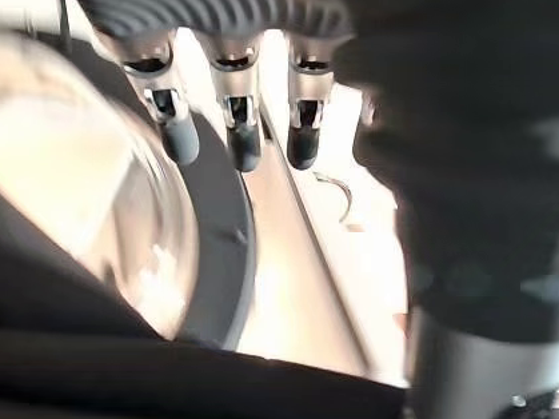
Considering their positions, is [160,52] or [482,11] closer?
[482,11]

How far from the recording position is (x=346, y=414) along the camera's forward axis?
92 millimetres

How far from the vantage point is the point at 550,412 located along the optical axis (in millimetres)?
70

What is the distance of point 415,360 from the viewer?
75 mm

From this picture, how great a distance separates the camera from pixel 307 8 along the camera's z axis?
75 millimetres

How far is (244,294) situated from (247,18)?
11.70 inches

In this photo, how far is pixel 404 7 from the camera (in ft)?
0.180

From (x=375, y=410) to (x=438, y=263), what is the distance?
4.7cm

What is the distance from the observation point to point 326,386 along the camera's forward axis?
0.317ft

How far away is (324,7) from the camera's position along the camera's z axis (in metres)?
0.074

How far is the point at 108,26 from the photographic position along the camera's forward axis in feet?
0.282

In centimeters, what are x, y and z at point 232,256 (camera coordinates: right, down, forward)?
(-4.2, 4.3, 37.2)

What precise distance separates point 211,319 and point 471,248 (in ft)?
1.011

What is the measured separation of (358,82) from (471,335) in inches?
1.68

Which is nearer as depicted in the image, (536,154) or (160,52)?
(536,154)

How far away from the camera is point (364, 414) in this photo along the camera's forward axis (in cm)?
9.2

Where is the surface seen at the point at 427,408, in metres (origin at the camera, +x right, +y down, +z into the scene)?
(0.028, 0.037, 0.075)

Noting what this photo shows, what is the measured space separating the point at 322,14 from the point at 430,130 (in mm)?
31

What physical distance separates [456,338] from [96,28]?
89 mm

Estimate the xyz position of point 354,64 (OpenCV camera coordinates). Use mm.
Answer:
(11, -20, 66)
